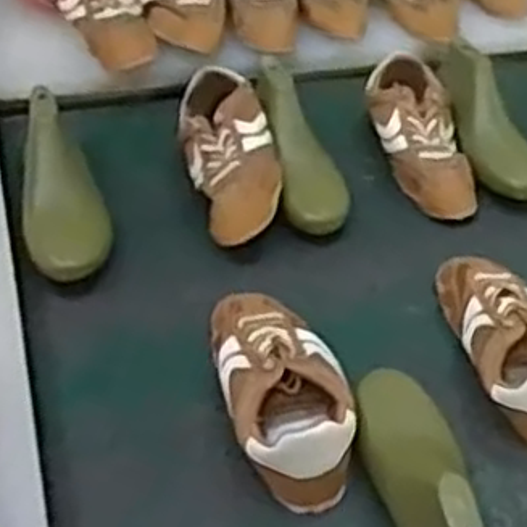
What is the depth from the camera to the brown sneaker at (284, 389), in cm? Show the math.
Opposite edges: (250, 292), (323, 512)
Real size across the line of sight ≈ 20.4 cm
Size in pixels = √((323 - 250)² + (512 - 292)²) = 232 px
Focal length ≈ 1010 px
Distance = focal length × real size / size in pixels = 1010 × 20.4 / 232 = 88.8 cm
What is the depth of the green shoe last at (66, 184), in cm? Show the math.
Opposite edges: (31, 92), (101, 268)
Real size across the line of sight ≈ 19.2 cm
Size in pixels = √((101 - 31)² + (268 - 92)²) = 189 px
Distance = focal length × real size / size in pixels = 1010 × 19.2 / 189 = 102.6 cm
